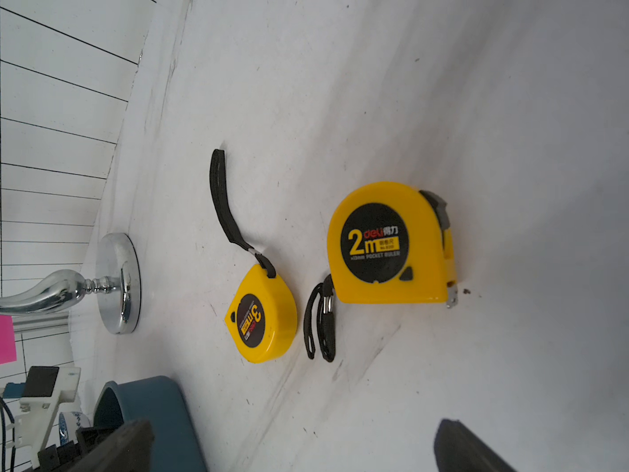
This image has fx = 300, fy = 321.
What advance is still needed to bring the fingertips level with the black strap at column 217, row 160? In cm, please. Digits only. 21.1
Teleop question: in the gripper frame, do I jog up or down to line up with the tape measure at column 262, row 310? down
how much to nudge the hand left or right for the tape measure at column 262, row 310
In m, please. 0.022 to the left
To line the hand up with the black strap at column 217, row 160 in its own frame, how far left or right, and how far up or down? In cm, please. 6.9 to the left, 4.9 up
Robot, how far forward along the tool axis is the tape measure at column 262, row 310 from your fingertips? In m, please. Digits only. 0.103
